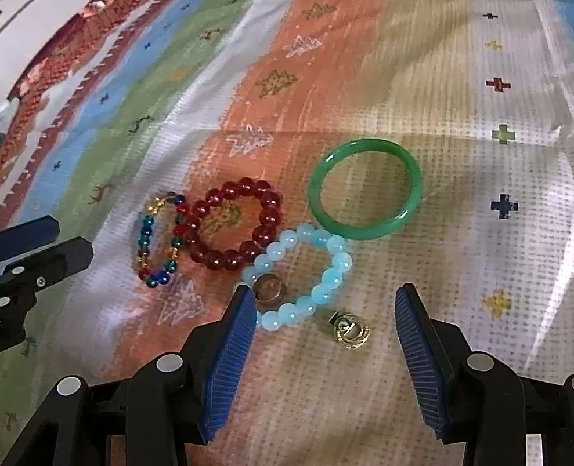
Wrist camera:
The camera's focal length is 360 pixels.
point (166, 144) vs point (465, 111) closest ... point (465, 111)
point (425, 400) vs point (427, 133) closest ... point (425, 400)
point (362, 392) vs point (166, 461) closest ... point (166, 461)
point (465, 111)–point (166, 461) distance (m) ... 0.251
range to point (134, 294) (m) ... 0.238
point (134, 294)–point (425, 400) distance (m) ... 0.216
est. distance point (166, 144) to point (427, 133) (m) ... 0.222
